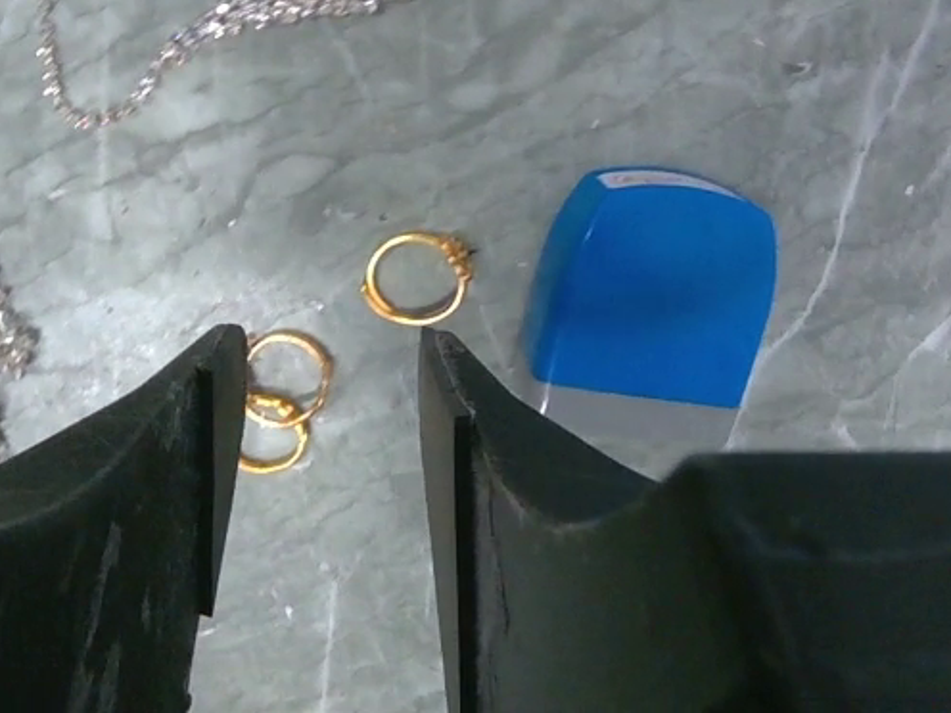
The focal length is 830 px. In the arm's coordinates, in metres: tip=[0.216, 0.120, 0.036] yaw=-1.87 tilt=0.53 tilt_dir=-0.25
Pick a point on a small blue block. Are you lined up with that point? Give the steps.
Small blue block: pixel (652, 292)
Spot straight below the gripper: (343, 283)
Gap right in the image ≈ 0.060 m
Gap up in the image ≈ 0.006 m
Image right, in the arm's axes = (cos(yaw), sin(yaw)) = (cos(-1.87), sin(-1.87)) = (-0.295, -0.956)
Image up, in the arm's axes = (-sin(yaw), cos(yaw)) = (0.956, -0.295)
Move = gap right × image right + gap up × image up = 0.060 × (-0.295, -0.956) + 0.006 × (0.956, -0.295) = (-0.012, -0.059) m
Goal = tip + move = (0.216, 0.120) + (-0.012, -0.059) = (0.204, 0.061) m
Distance to move = √((-0.012)² + (-0.059)²) = 0.060 m
Lined up (within 0.02 m)? 0.060 ≥ 0.02, so no
